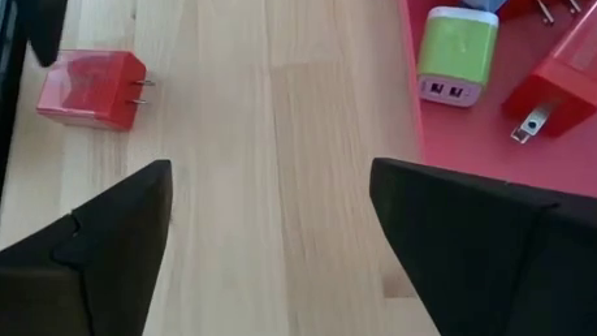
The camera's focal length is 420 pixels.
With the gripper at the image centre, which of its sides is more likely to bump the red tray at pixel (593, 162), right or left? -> right
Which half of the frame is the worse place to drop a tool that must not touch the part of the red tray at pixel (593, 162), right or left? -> right
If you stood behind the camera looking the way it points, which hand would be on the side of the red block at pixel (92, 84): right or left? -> left
